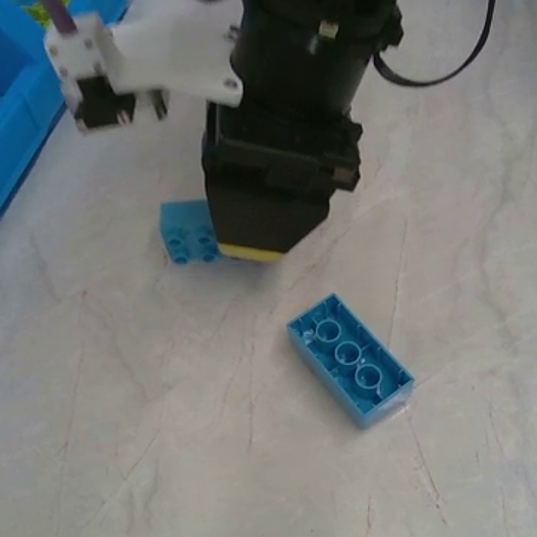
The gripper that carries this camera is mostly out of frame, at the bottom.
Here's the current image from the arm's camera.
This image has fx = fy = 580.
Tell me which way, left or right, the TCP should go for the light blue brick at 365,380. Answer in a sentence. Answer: The side of the gripper that the light blue brick at 365,380 is on is the right.
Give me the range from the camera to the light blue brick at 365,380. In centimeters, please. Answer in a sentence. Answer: The z-distance from the camera to the light blue brick at 365,380 is 29.3 centimetres.
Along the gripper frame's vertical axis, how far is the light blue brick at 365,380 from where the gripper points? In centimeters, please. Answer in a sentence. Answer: In the end effector's frame, the vertical correction needed to align with the light blue brick at 365,380 is 9.2 centimetres down.
